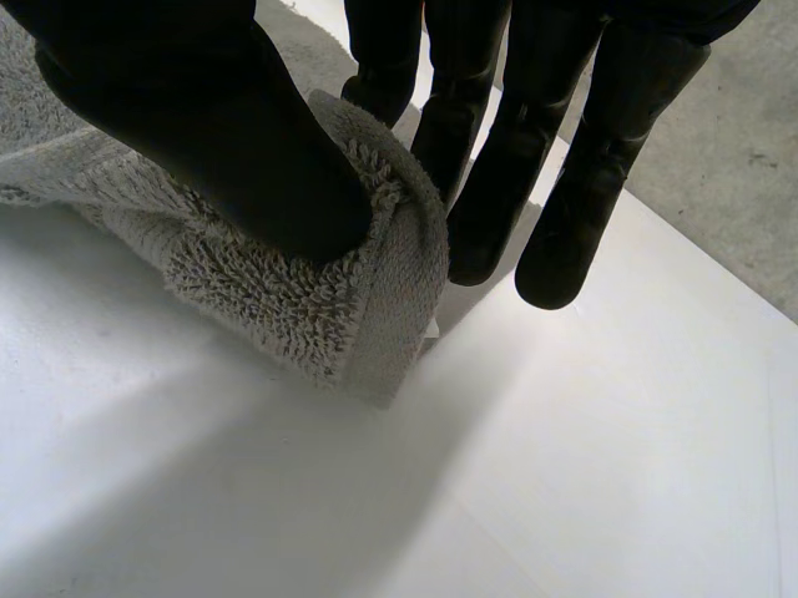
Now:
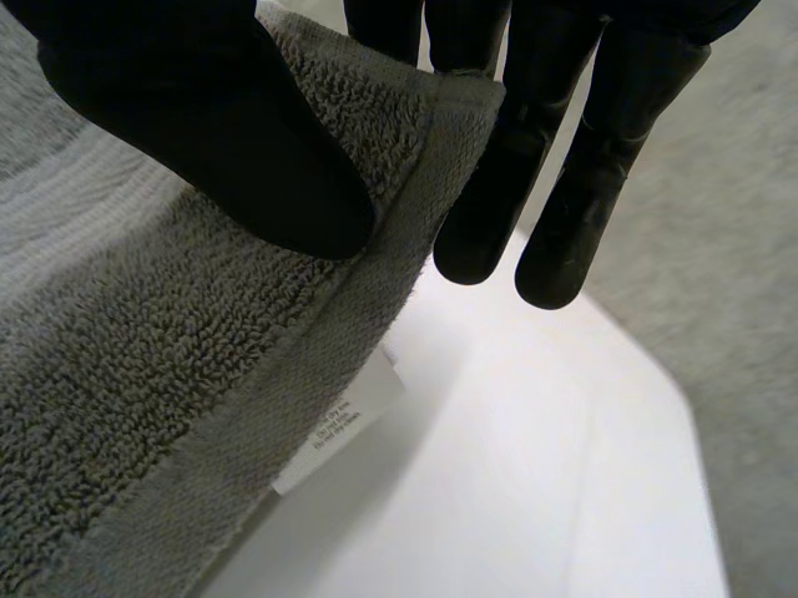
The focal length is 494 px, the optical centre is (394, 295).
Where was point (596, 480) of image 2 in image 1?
[784, 438]
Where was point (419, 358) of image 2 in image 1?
[617, 326]
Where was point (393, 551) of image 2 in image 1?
[638, 463]
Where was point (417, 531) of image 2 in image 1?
[651, 452]
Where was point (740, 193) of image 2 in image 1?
out of view
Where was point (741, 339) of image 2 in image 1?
out of view
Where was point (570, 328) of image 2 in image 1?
[731, 308]
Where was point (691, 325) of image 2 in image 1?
out of view
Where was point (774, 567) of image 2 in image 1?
out of view
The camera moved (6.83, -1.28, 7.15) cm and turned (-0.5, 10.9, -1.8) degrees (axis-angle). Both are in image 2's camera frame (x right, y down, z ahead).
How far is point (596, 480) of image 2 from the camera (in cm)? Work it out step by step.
In image 1: (784, 438)
Lens distortion: small
Without the rotation = (784, 438) rotated by (0.5, -10.9, 1.8) degrees = (645, 427)
Shift in y = 427 − 480 = -53 px
Pixels from centre = 427 − 295 = 132 px
Depth = (focal length × move down − pixels from centre × move ahead) / shift = (494 × (-1.28) − 132 × 7.15) / (-53) = (-632.32 − 943.8) / (-53) = -1576.12 / (-53) = 29.7 cm
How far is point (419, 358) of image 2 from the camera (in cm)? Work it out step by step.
In image 1: (617, 326)
Lens distortion: small
Without the rotation = (617, 326) rotated by (0.5, -10.9, 1.8) degrees = (511, 325)
Shift in x = 511 − 419 = 92 px
Pixels from centre = 511 − 394 = 117 px
Depth = (focal length × move right − pixels from centre × move ahead) / shift = (494 × 6.83 − 117 × 7.15) / 92 = (3374.02 − 836.55) / 92 = 2537.47 / 92 = 27.6 cm
